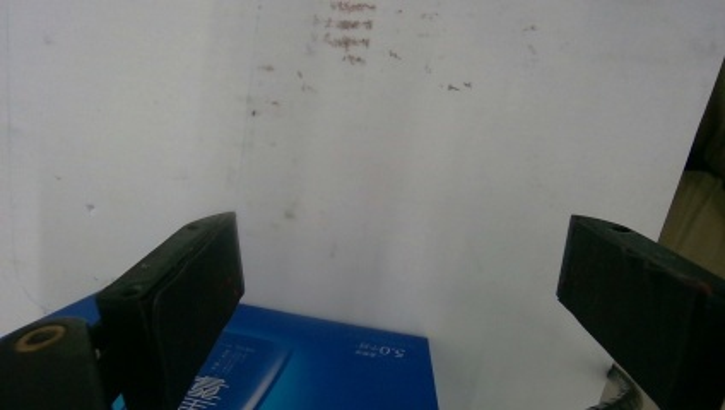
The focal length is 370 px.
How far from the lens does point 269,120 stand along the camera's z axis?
0.849 ft

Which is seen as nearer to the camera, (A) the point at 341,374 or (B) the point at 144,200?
(A) the point at 341,374

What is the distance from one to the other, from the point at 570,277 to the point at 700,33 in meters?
0.25

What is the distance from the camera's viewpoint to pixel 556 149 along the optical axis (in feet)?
0.81

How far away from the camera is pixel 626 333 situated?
7.2 centimetres

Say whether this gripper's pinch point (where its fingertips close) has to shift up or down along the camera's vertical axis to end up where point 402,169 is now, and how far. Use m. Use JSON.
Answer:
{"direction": "up", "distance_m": 0.032}

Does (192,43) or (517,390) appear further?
(517,390)

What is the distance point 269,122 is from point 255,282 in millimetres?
120

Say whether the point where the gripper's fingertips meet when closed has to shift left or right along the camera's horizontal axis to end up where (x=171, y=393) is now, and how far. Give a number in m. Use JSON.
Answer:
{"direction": "left", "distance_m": 0.043}

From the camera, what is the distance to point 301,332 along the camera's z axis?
261 mm

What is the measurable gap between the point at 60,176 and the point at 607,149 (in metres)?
0.40

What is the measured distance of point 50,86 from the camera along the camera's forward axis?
26.7cm

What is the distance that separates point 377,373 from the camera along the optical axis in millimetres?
228

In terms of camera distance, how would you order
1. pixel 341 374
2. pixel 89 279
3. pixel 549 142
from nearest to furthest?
1. pixel 341 374
2. pixel 549 142
3. pixel 89 279

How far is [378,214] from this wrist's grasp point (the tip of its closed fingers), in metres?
0.15

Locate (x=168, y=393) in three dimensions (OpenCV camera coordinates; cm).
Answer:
(-3.4, 3.3, 6.4)

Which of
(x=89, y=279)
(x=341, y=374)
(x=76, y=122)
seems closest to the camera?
(x=341, y=374)

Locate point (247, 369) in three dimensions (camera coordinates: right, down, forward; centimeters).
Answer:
(-6.7, 9.5, 21.4)

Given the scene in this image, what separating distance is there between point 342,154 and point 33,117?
232mm

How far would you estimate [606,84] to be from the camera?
0.24 metres

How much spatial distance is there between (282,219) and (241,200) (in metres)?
0.03

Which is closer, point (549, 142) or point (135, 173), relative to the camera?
point (549, 142)

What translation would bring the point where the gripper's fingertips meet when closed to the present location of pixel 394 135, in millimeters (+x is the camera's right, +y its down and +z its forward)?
(12, -55, 141)

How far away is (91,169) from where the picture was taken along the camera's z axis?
0.28 m

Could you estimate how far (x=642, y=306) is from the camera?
68 millimetres

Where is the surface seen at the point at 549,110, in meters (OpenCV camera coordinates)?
(0.123, -0.063, 0.244)

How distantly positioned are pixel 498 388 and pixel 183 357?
0.28 m
